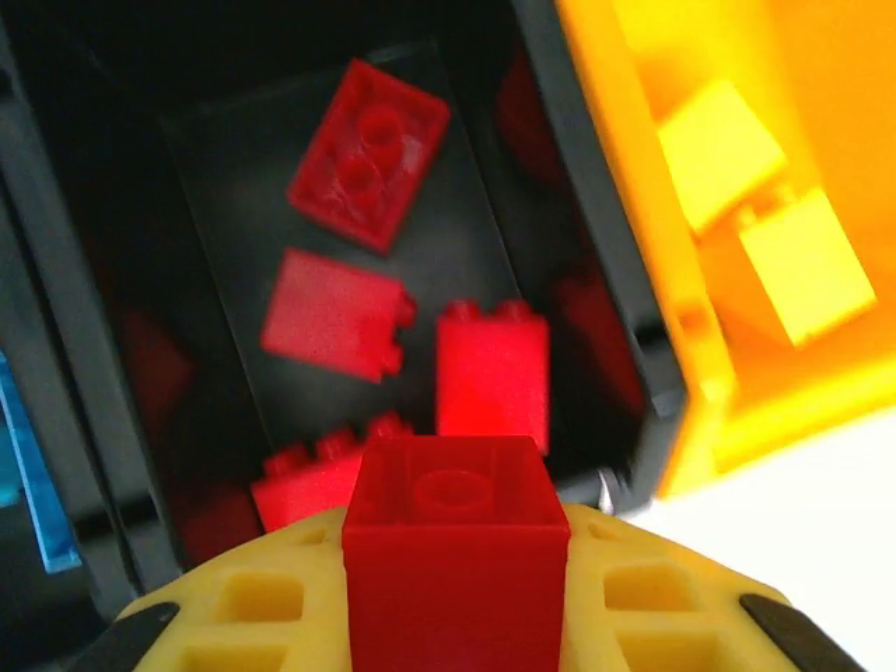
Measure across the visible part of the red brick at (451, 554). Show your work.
True size: about 2.3 cm
Edge pixels: (345, 554), (566, 554)
Size in the image = 566 - 345 = 221 px
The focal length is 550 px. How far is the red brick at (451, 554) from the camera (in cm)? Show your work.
Distance from the camera = focal length * true size / size in the image = 550 * 2.3 / 221 = 5.7 cm
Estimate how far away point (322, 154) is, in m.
0.167
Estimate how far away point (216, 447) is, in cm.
14.3
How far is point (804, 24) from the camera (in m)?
0.189
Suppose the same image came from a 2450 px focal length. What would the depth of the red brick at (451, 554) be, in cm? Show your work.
Distance from the camera = focal length * true size / size in the image = 2450 * 2.3 / 221 = 25.5 cm
